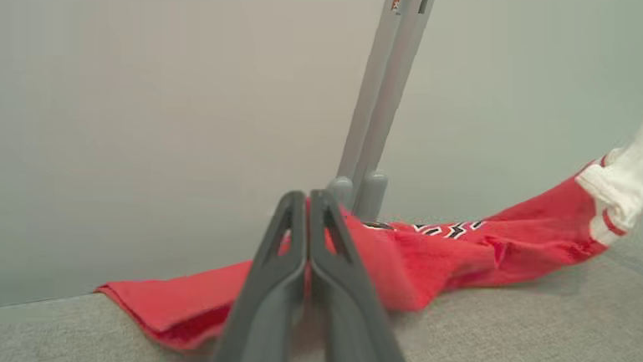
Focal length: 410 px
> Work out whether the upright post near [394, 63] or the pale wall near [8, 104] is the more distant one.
The upright post
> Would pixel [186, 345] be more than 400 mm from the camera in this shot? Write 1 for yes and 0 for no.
0
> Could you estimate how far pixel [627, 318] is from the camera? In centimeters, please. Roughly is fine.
27 cm
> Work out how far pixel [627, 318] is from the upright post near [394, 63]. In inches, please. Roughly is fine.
14 in
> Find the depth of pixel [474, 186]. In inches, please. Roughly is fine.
28 in
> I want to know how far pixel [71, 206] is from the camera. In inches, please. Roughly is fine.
17 in
